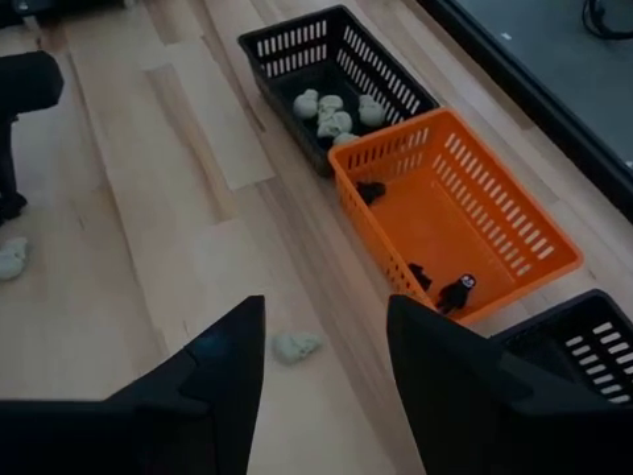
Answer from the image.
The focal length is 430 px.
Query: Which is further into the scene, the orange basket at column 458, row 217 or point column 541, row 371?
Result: The orange basket at column 458, row 217 is more distant.
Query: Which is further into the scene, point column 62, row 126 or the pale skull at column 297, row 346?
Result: Point column 62, row 126 is more distant.
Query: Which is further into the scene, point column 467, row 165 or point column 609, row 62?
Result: Point column 609, row 62 is more distant.
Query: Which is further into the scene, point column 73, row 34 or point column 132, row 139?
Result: Point column 73, row 34 is more distant.
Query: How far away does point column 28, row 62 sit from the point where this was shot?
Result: The depth is 10.3in.
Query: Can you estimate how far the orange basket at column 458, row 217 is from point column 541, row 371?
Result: Roughly 12.2in in a straight line.
